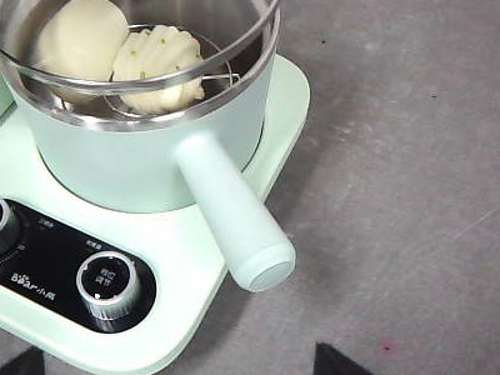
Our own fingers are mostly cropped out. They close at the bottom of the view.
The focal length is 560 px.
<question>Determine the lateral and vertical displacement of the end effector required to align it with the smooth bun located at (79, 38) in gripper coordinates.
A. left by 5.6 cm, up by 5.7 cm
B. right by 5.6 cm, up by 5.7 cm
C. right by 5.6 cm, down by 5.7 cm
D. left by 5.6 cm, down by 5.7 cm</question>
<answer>A.</answer>
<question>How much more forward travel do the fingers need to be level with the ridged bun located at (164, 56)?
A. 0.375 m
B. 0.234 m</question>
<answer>B.</answer>
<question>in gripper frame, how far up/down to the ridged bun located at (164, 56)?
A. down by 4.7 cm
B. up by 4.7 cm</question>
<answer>B.</answer>
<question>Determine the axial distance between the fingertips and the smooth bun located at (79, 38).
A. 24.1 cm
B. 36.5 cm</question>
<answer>A.</answer>
